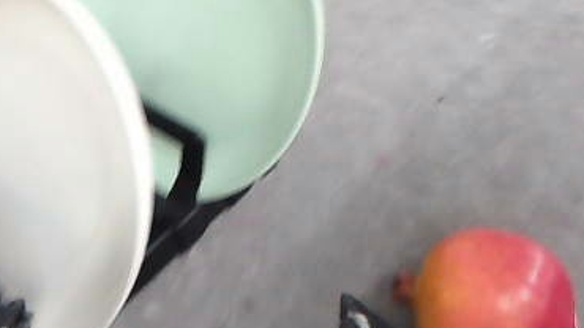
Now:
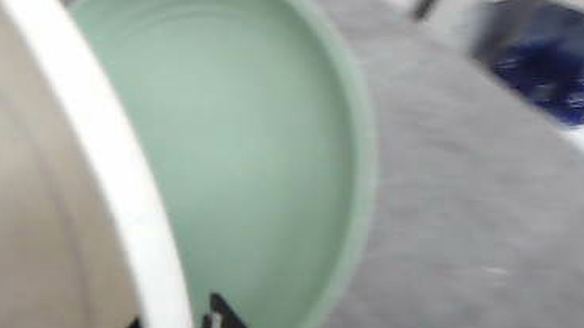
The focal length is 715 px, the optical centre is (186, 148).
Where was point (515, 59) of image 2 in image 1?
out of view
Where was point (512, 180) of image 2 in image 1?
out of view
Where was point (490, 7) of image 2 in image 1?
out of view
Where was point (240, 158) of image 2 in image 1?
[230, 6]
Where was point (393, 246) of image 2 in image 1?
[394, 47]
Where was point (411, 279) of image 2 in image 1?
[414, 66]
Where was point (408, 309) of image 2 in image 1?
[416, 88]
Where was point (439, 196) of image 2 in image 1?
out of view
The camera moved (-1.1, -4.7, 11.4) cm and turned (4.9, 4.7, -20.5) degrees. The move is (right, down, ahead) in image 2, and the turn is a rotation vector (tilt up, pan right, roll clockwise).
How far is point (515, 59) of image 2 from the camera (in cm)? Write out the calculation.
Same point in image 1: out of view, so can't triangulate
Estimated depth ≈ 157.5 cm
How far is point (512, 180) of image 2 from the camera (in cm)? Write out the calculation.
Same point in image 1: out of view, so can't triangulate
Estimated depth ≈ 64.5 cm
